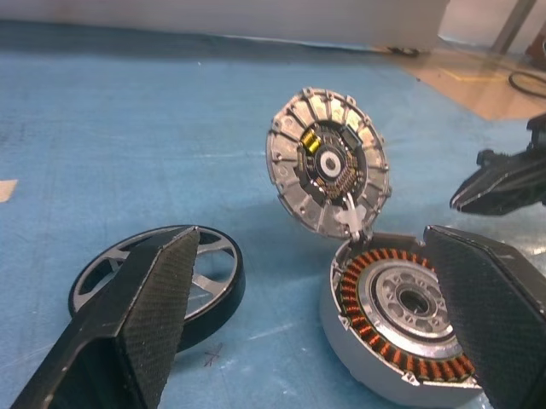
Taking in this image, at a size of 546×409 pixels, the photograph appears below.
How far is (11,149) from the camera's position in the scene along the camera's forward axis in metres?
0.284

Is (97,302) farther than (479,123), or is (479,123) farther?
(479,123)

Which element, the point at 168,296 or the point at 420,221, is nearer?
the point at 168,296

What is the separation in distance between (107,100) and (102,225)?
21.1cm

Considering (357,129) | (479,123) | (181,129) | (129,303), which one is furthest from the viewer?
(479,123)

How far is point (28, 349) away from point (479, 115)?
0.623 m

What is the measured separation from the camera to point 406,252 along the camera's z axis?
0.204 meters

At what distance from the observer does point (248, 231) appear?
0.809 ft

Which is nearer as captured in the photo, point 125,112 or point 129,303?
point 129,303

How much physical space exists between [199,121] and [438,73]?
595 millimetres

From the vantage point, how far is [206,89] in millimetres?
442

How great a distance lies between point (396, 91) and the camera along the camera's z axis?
0.559 metres

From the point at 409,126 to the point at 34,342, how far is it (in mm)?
450

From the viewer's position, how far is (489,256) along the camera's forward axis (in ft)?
0.248

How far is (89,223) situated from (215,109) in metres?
0.221

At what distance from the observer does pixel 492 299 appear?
7.1 cm

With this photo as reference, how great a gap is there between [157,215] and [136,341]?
19.5cm

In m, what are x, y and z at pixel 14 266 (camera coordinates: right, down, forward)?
(-0.154, 0.034, 0.194)

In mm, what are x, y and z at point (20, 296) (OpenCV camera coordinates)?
(-139, 48, 179)

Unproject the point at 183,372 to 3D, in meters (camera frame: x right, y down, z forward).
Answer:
(-0.044, 0.079, 0.159)

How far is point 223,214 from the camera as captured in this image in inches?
10.17

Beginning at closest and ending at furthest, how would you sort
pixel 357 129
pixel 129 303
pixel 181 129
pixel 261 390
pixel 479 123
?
pixel 129 303 → pixel 261 390 → pixel 357 129 → pixel 181 129 → pixel 479 123

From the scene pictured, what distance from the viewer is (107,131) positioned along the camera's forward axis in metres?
0.328
